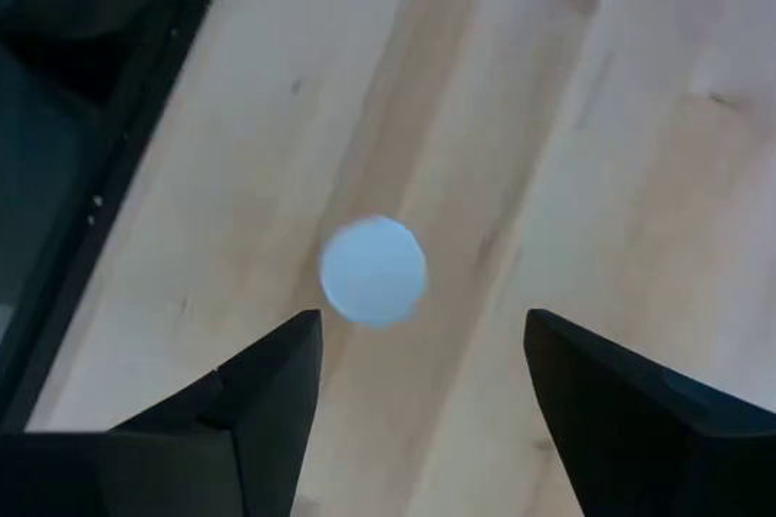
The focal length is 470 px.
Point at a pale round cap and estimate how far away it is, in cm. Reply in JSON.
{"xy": [374, 270], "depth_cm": 11.7}
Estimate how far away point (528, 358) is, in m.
0.105
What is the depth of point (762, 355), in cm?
18.0
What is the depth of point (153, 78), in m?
0.169
